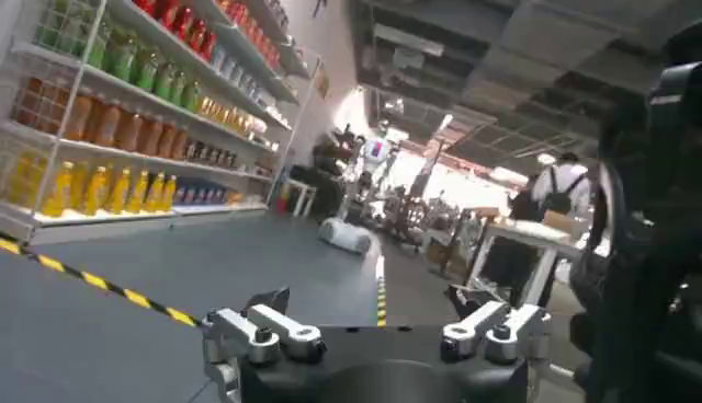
Q1. What is the Euclidean distance between point (622, 190) and point (669, 95)? Measure in feet.
A1. 0.7 feet

Q2. Camera-to-point (613, 158) range? Measure in feet.
A2. 2.6 feet

Q3. Compare point (622, 190) with point (155, 182): which one is closer to the camera?
A3. point (622, 190)

Q4. Please determine how far apart point (155, 182) and point (126, 133) are. Measure in feet.
A4. 1.6 feet

Q5. Let me know the depth of point (126, 133). Measure in feet.
A5. 5.5 feet

Q6. Point (669, 95) nearer to the lens than point (151, 134)?
A6. yes

